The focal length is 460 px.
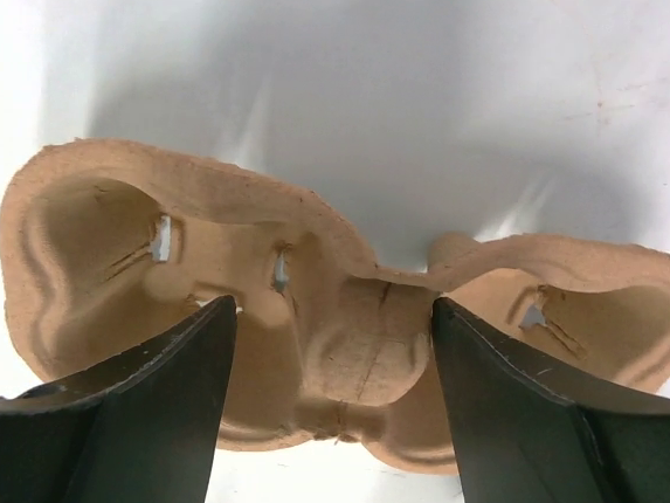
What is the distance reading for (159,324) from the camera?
156 millimetres

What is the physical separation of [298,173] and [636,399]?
4.27 inches

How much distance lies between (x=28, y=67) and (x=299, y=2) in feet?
0.264

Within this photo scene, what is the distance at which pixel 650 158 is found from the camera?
151 mm

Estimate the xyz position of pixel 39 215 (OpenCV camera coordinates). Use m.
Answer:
(-0.068, -0.008, 0.104)

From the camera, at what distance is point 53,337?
124 mm

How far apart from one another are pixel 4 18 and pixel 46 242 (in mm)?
68

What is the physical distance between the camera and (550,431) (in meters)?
0.067

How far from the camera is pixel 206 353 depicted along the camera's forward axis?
11.5 centimetres

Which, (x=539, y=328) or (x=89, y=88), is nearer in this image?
(x=89, y=88)

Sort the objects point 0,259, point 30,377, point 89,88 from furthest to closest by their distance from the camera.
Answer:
point 30,377 → point 89,88 → point 0,259

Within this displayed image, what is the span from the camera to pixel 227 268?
0.154 m

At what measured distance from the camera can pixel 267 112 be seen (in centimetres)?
13.8

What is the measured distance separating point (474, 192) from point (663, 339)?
0.072 m

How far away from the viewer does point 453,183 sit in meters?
0.151

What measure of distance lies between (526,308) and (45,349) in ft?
0.512

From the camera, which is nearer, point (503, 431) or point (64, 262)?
point (503, 431)

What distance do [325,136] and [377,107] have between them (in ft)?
0.059

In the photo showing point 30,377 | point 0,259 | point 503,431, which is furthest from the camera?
point 30,377

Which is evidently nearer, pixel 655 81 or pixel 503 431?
pixel 503 431

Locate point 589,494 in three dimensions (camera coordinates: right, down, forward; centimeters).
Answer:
(3.4, 3.3, 6.0)

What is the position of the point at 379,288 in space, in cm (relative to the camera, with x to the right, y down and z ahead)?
(1.2, 1.0, 11.9)

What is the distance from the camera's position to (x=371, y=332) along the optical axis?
117 mm
